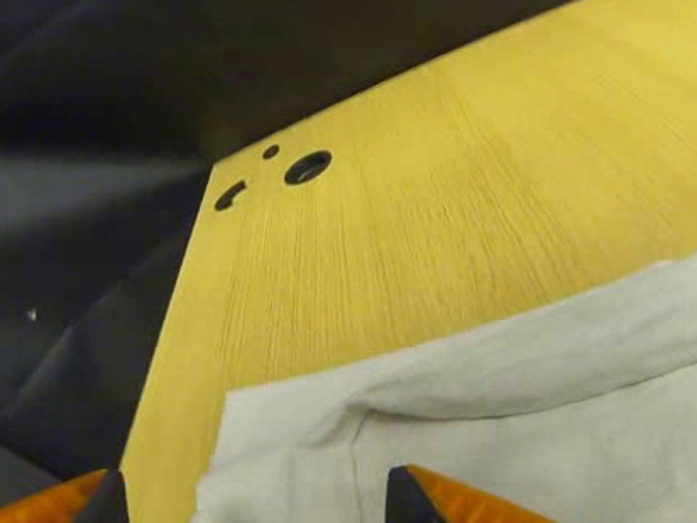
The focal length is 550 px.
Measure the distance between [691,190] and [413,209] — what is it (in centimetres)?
20.3

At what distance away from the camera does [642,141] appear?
1.066ft

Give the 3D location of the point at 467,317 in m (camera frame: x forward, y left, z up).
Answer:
(0.293, -0.066, -0.035)

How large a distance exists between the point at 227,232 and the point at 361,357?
0.280m

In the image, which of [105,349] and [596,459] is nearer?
[596,459]

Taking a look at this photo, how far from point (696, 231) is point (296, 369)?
24.9cm

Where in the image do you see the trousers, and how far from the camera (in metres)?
(608, 363), 0.216 metres

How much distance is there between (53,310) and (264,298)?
37.5cm

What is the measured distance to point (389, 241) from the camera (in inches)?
15.23

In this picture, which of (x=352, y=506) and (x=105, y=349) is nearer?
(x=352, y=506)

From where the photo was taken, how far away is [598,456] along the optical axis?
18.9 centimetres

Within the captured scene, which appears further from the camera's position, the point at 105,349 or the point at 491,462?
the point at 105,349

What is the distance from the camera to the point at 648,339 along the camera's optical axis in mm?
212

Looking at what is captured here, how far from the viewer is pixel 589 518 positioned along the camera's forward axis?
17.0cm

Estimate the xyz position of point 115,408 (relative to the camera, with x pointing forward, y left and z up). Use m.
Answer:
(0.612, 0.284, -0.215)

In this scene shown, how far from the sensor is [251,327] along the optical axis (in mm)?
385

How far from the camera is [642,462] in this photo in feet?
0.578

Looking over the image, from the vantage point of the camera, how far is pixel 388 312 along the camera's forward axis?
0.328m
